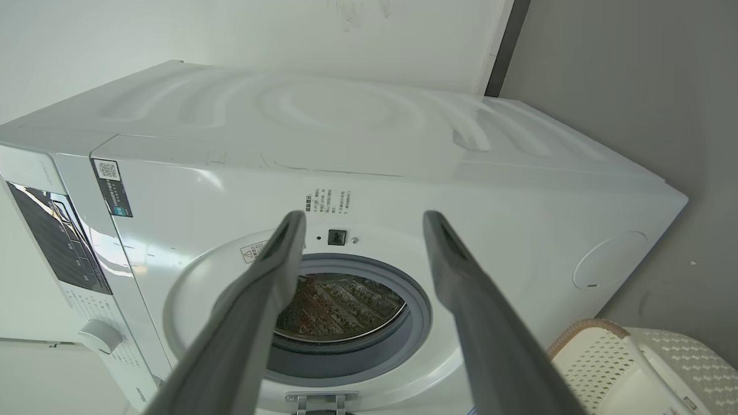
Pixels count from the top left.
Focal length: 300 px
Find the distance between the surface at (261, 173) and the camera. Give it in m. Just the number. 0.297
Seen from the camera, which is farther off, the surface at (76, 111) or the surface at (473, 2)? surface at (473, 2)
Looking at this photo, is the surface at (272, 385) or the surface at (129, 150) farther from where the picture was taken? surface at (272, 385)
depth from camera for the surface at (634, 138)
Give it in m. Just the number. 0.499
